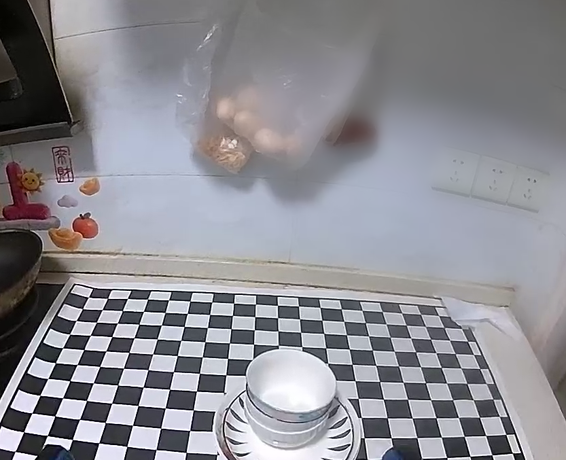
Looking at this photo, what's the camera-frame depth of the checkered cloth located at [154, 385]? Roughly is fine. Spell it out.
Fifty-eight centimetres
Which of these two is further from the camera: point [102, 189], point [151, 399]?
Point [102, 189]
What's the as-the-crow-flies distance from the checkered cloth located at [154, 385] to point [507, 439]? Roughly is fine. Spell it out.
Fifty-eight centimetres
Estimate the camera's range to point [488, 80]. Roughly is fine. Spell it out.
Sixty-six centimetres
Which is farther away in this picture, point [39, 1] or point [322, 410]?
Point [39, 1]
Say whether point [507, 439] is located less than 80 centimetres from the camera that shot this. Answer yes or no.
Yes
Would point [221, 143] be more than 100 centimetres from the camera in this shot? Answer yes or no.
No
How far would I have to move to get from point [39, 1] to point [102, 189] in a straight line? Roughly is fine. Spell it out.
Forty centimetres
